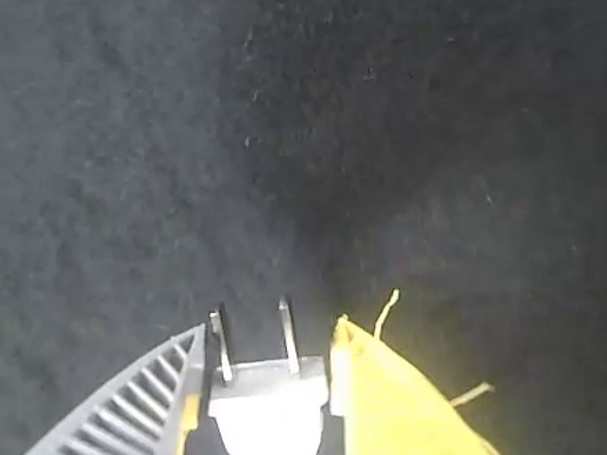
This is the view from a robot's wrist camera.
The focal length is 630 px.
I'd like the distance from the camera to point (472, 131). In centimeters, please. 13.7 cm
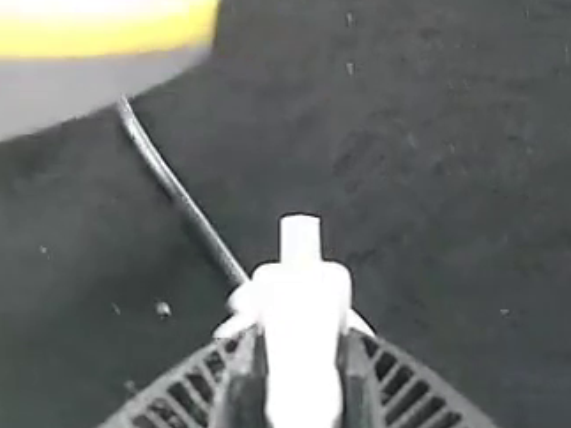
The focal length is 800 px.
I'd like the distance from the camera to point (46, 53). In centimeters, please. 11.2 cm
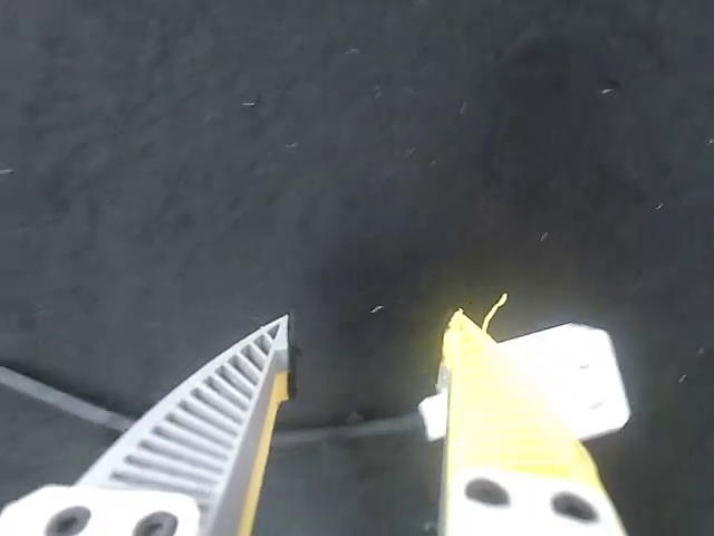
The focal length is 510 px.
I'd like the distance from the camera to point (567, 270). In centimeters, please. 16.7 cm
